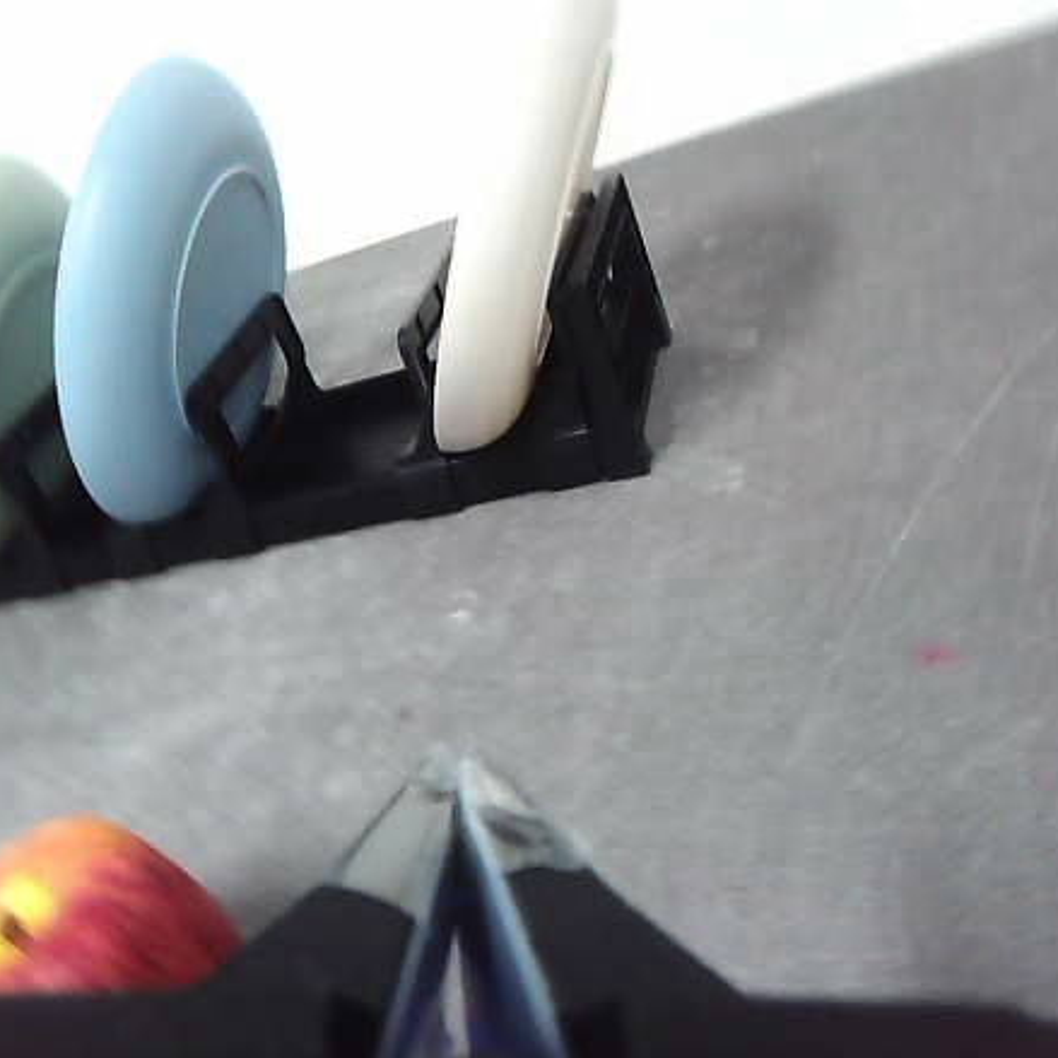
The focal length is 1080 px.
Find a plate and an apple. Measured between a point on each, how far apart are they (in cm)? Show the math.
Plate: at (174, 239), depth ≈ 40.3 cm
Apple: at (78, 904), depth ≈ 24.3 cm
Gap across the image ≈ 19.9 cm
Depth gap = 40.3 - 24.3 = 16.0 cm
Distance = sqrt(gap across the image^2 + depth gap^2) = sqrt(19.9^2 + 16.0^2) = 25.5 cm
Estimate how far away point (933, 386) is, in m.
0.385
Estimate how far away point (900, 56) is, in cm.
66.3
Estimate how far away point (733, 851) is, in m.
0.266
